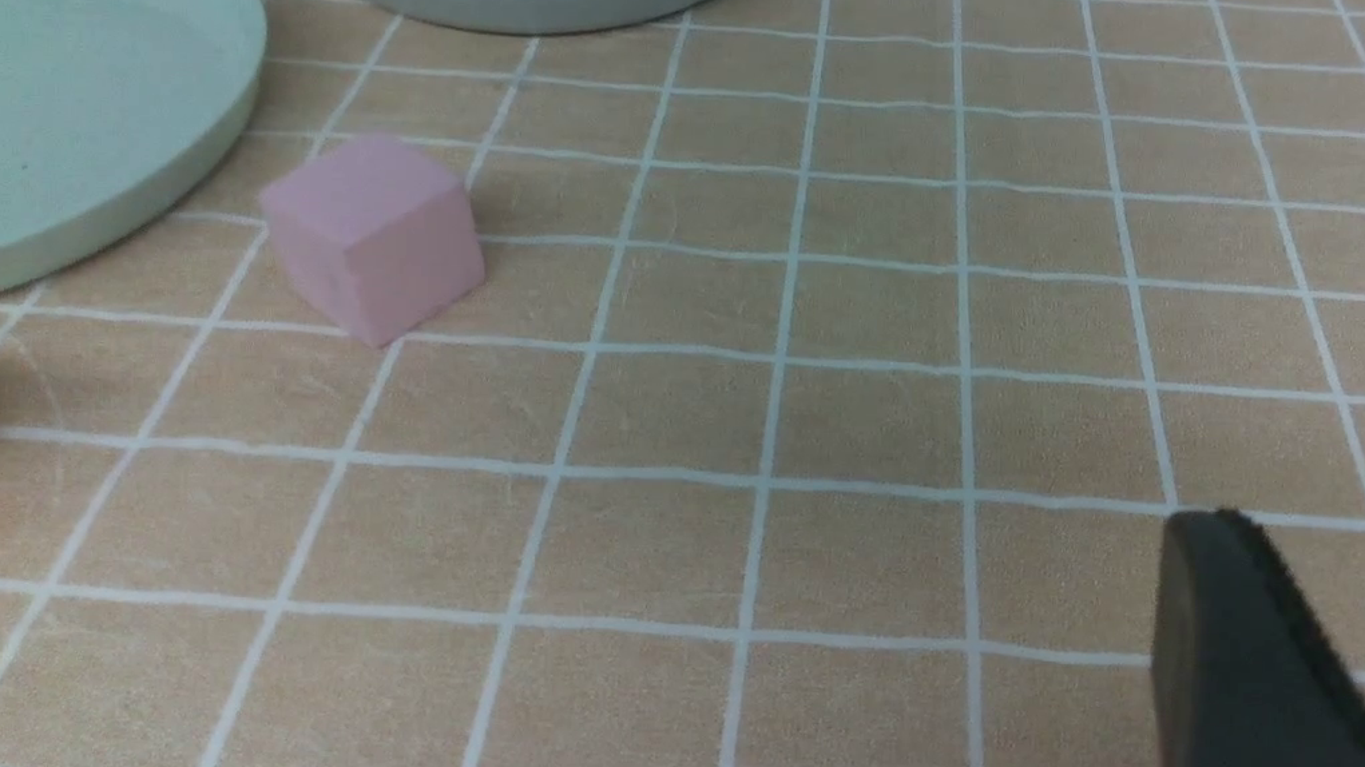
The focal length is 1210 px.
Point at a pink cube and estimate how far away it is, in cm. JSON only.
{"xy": [373, 234], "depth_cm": 28.6}
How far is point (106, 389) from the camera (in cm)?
29.1
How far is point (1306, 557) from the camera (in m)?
0.273
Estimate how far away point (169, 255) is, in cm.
32.5
